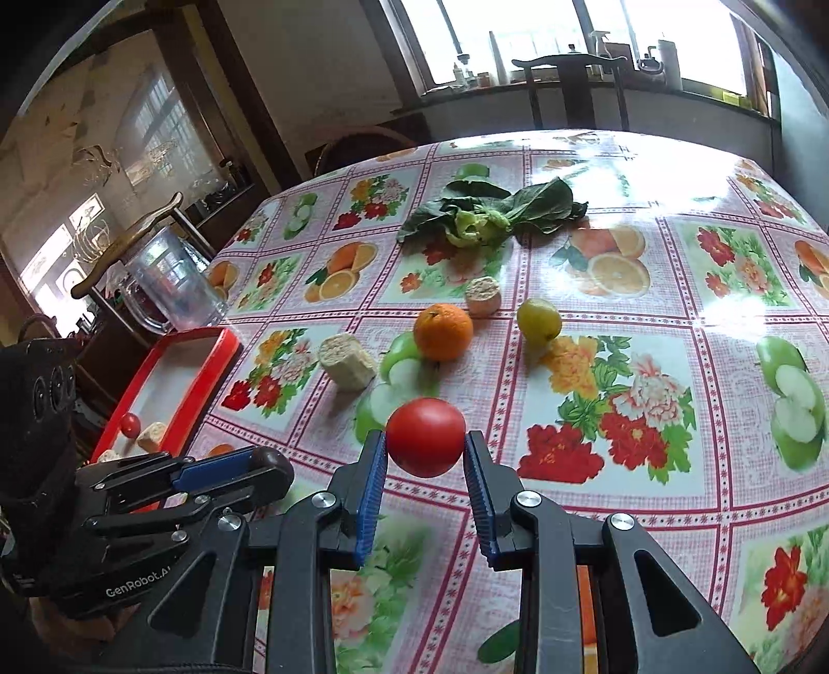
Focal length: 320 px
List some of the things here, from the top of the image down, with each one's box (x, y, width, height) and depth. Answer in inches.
- dark wooden chair: [313, 126, 104, 51], 55.7 in
- green leafy vegetable: [397, 174, 191, 73], 10.6 in
- orange fruit: [609, 226, 37, 32], 7.9 in
- clear plastic pitcher: [123, 227, 104, 106], 11.0 in
- orange fruit: [570, 228, 47, 31], 8.5 in
- orange fruit: [326, 242, 37, 33], 12.8 in
- orange fruit: [351, 243, 27, 29], 12.4 in
- orange fruit: [588, 253, 63, 43], 7.6 in
- orange fruit: [319, 269, 40, 31], 11.8 in
- beige food chunk: [464, 276, 38, 41], 7.9 in
- orange fruit: [304, 284, 16, 19], 12.0 in
- orange fruit: [413, 303, 61, 58], 7.1 in
- beige food chunk: [318, 333, 60, 58], 7.1 in
- red cherry tomato: [385, 398, 81, 80], 4.4 in

